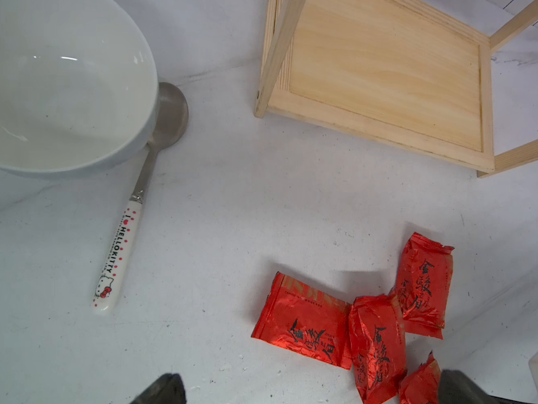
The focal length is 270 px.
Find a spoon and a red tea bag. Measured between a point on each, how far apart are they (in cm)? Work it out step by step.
Spoon: at (172, 105), depth ~ 22.2 cm
Red tea bag: at (423, 280), depth ~ 27.7 cm
Difference in the image plane ~ 27.1 cm
Depth difference = 27.7 - 22.2 = 5.5 cm
Straight-line distance = sqrt(difference in the image plane**2 + depth difference**2) = sqrt(27.1**2 + 5.5**2) = 27.7 cm
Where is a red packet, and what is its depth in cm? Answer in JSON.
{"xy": [302, 322], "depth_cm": 23.3}
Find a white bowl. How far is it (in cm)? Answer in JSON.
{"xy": [29, 76], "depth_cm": 19.4}
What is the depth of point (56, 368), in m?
0.190
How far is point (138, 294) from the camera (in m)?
0.213
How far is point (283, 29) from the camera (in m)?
0.170
